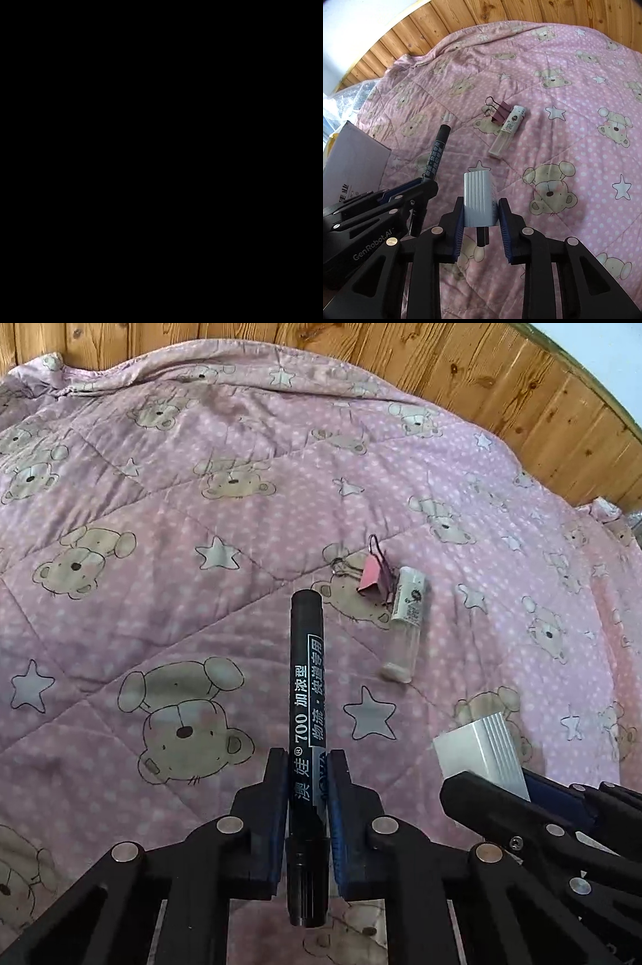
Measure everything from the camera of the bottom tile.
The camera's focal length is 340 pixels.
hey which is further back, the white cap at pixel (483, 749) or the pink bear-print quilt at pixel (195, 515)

pink bear-print quilt

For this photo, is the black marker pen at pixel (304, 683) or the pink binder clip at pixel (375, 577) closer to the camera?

black marker pen

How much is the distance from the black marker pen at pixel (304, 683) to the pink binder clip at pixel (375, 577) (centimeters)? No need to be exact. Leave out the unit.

10

